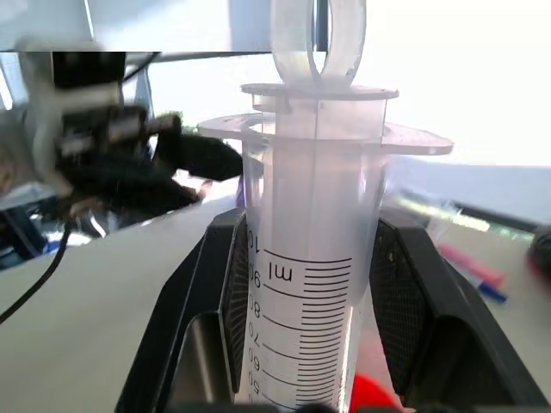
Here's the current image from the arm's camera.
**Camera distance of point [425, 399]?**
6.5 centimeters

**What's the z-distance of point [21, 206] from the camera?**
21.5 centimeters

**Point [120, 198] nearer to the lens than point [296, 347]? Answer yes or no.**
No

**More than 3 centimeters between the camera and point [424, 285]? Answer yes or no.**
Yes

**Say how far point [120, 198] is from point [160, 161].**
4.4 centimeters

